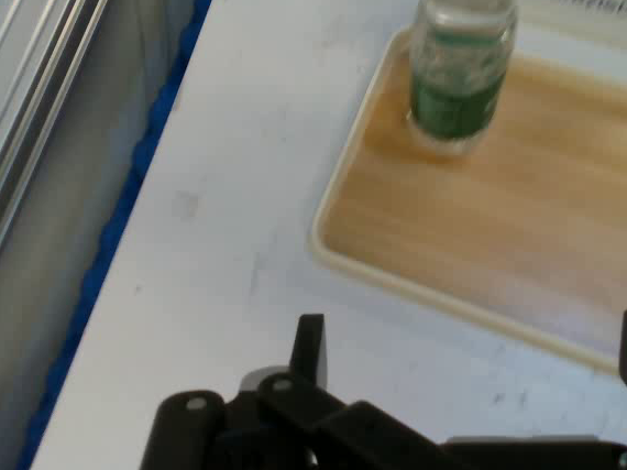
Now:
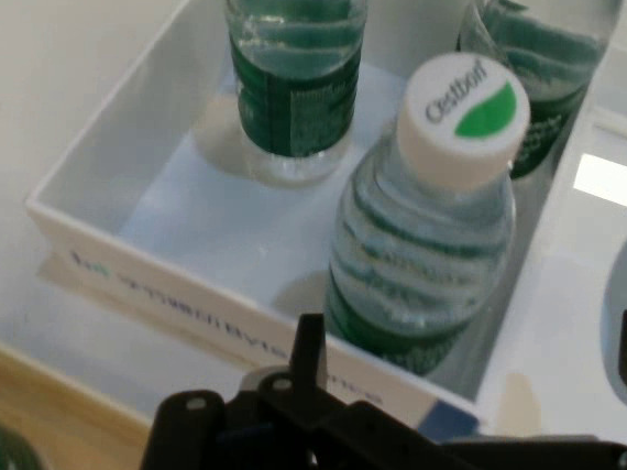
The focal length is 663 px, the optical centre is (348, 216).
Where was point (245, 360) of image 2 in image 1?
[565, 30]
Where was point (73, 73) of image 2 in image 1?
out of view
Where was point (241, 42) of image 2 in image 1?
out of view
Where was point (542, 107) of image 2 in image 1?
out of view
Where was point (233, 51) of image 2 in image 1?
out of view
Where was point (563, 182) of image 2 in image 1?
out of view
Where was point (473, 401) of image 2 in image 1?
out of view
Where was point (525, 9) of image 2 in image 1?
out of view
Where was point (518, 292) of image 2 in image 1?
out of view
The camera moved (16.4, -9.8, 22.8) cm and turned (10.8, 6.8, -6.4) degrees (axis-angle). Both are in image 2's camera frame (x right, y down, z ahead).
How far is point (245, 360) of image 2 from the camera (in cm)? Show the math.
Same point in image 1: (565, 30)
Lens distortion: small
Corrected for the turn = (565, 30) rotated by (-10.8, -6.8, 6.4) degrees = (487, 182)
Disparity in x = 487 − 245 = 242 px
Pixels from centre = 487 − 348 = 139 px
Depth = (focal length × move right − pixels from centre × move ahead) / disparity = (663 × 16.4 − 139 × 22.8) / 242 = (10873.2 − 3169.2) / 242 = 7704 / 242 = 31.8 cm
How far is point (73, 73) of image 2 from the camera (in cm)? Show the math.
Same point in image 1: out of view, so can't triangulate
Estimated depth ≈ 40.6 cm
